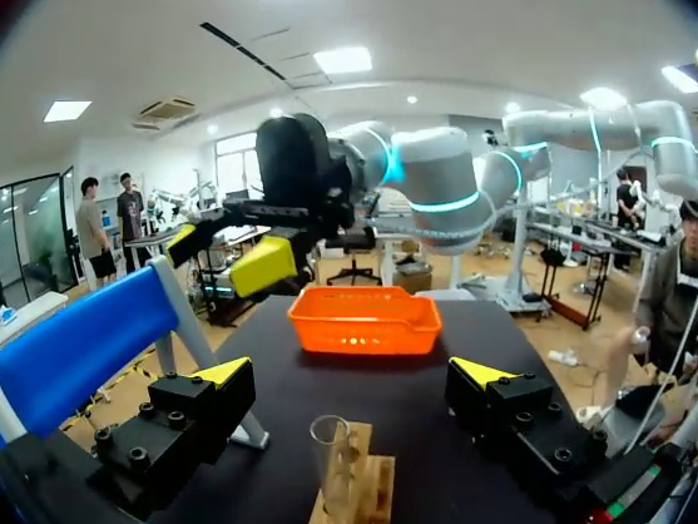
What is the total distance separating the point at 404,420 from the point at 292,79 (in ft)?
12.599

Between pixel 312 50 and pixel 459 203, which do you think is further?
pixel 312 50

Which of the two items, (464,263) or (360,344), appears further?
(464,263)

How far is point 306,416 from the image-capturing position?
0.357 m

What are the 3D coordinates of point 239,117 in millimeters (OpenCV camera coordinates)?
(-1944, -2595, 3966)

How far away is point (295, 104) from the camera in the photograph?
380.3cm

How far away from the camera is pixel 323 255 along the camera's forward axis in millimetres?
3809

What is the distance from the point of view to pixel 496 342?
1.623ft

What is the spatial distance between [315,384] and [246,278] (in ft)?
1.149

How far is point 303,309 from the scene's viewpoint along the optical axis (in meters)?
0.579

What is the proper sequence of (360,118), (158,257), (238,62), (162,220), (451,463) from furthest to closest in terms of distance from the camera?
(360,118)
(162,220)
(238,62)
(451,463)
(158,257)

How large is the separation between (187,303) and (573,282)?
12.542 feet

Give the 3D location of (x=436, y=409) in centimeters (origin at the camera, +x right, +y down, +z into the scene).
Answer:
(13.7, 22.9, 35.4)

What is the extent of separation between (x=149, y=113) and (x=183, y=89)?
35.07 inches

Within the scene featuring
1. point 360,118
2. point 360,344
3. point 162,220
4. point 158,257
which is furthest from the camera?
point 360,118

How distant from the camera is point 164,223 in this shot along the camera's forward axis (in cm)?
286.3

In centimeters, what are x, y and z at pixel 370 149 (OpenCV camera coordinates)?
(2.6, -13.7, 30.5)

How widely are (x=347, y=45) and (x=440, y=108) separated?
2753 millimetres

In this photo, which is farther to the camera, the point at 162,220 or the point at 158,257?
the point at 162,220

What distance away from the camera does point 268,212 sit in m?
0.219

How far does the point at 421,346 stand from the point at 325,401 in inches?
8.30

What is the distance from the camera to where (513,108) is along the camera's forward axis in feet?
11.490

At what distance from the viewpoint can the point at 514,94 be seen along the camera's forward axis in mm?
2854
